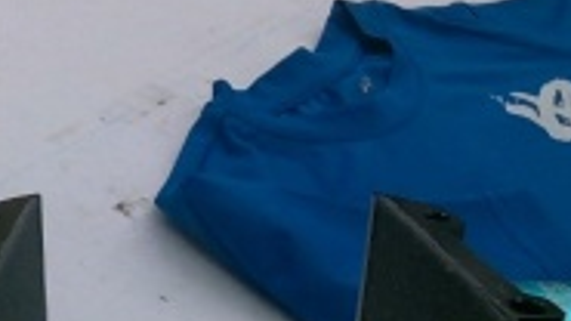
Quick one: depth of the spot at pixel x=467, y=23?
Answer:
I'd estimate 41.1 cm.
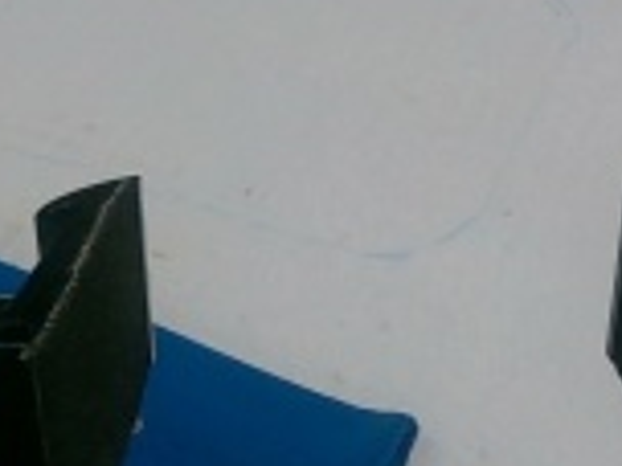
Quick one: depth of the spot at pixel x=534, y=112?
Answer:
I'd estimate 32.3 cm.
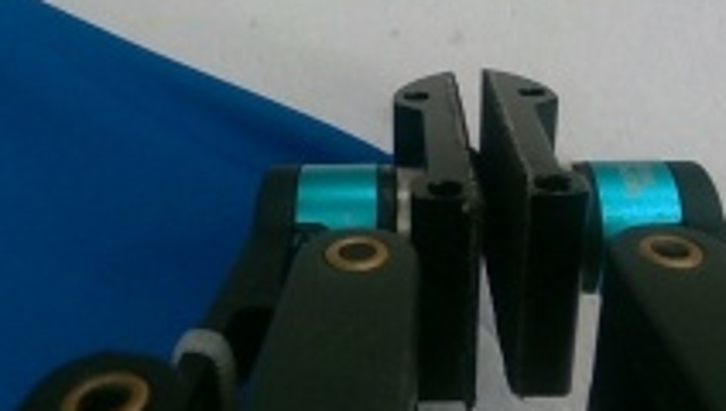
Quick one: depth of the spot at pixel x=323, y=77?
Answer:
I'd estimate 14.5 cm.
